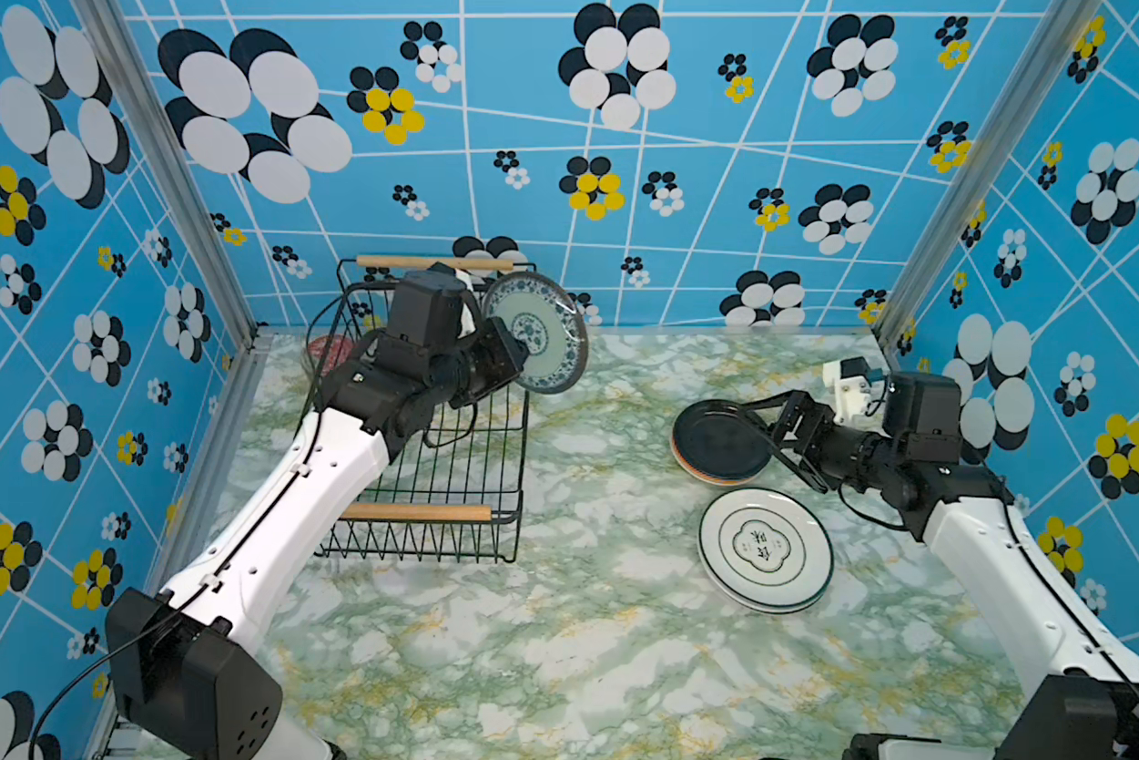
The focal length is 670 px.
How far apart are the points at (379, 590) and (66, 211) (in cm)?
60.9
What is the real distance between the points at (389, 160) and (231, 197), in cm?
26.1
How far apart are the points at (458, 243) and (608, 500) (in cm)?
49.2
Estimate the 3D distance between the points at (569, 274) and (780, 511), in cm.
51.8
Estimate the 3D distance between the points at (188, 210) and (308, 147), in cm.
22.1
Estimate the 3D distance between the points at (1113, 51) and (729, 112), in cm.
43.3
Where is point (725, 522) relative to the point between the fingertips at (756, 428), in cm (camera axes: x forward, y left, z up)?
12.1, 0.2, -14.0
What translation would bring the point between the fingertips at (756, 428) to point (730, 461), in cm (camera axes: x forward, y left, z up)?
18.2, -2.4, -6.0
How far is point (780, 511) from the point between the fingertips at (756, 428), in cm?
19.3
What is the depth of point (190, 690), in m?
0.41
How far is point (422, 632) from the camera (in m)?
0.89
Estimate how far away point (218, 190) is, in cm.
105.0
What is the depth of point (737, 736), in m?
0.81
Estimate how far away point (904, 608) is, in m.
0.90
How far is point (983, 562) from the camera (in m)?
0.52
